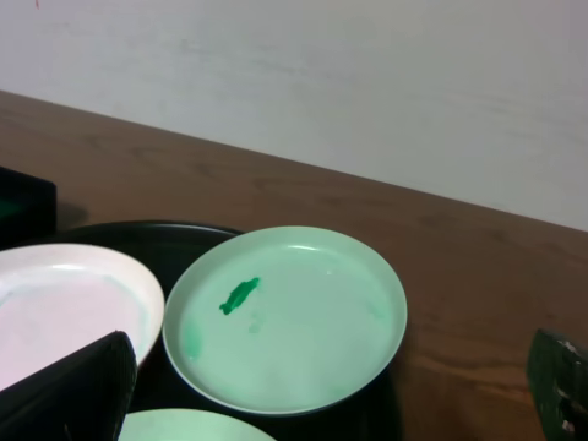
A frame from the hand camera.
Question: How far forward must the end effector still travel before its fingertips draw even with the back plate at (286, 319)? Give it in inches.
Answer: 7.5 in

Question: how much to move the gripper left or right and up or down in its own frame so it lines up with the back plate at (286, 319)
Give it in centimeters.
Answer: left 3.2 cm, then down 13.8 cm

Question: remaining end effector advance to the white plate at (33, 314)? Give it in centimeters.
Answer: 17.1 cm

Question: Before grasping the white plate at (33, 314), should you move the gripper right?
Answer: no

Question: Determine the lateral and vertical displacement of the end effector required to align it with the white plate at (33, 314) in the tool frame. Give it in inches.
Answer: left 8.8 in, then down 4.7 in

